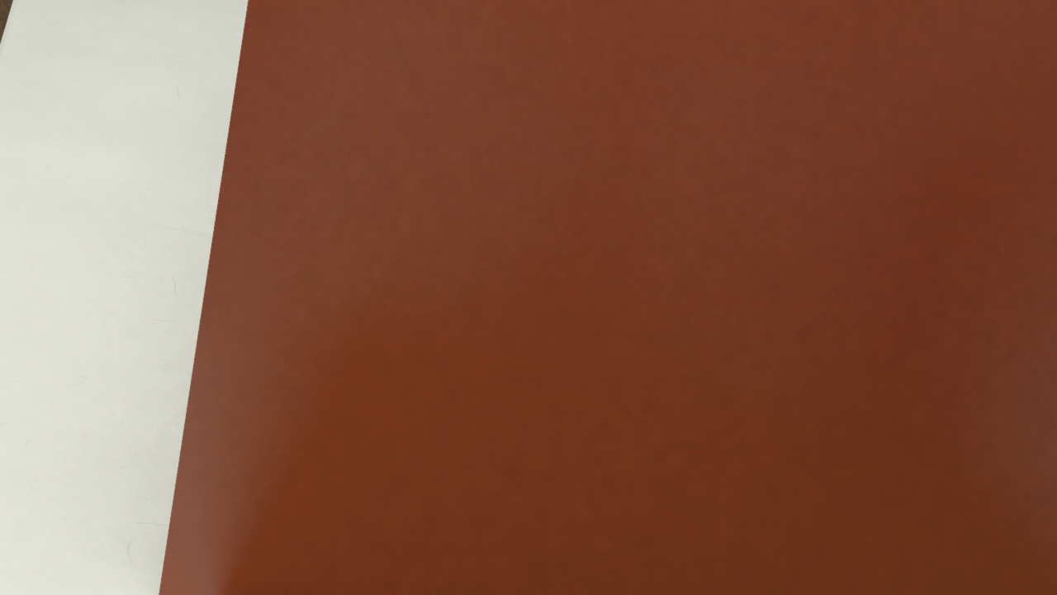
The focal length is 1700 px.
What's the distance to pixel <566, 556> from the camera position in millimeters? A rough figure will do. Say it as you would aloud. four hundred sixteen millimetres
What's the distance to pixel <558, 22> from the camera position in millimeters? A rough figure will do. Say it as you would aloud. three hundred fifty-nine millimetres
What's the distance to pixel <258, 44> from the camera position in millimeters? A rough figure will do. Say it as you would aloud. three hundred sixty-one millimetres
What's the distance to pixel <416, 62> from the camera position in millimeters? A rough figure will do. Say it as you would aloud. three hundred sixty-three millimetres
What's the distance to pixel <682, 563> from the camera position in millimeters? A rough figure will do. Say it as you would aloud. four hundred sixteen millimetres
